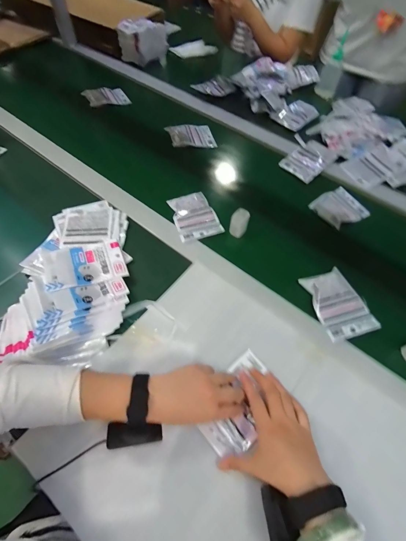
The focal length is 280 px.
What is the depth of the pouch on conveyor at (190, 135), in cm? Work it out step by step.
Edge pixels: (164, 128), (217, 146)
Real size ≈ 16.1 cm
Size in pixels = √((217 − 164)² + (146 − 128)²) = 56 px
Depth = focal length × real size / size in pixels = 280 × 16.1 / 56 = 80.5 cm
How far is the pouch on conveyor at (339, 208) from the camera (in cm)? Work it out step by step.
Edge pixels: (308, 205), (370, 214)
Real size ≈ 15.2 cm
Size in pixels = √((370 − 308)² + (214 − 205)²) = 63 px
Depth = focal length × real size / size in pixels = 280 × 15.2 / 63 = 67.6 cm
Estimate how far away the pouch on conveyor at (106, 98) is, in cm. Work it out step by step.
Edge pixels: (81, 93), (131, 103)
Real size ≈ 16.8 cm
Size in pixels = √((131 − 81)² + (103 − 93)²) = 51 px
Depth = focal length × real size / size in pixels = 280 × 16.8 / 51 = 92.2 cm
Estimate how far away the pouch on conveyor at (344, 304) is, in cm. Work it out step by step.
Edge pixels: (298, 279), (380, 328)
Real size ≈ 18.1 cm
Size in pixels = √((380 − 298)² + (328 − 279)²) = 96 px
Depth = focal length × real size / size in pixels = 280 × 18.1 / 96 = 52.8 cm
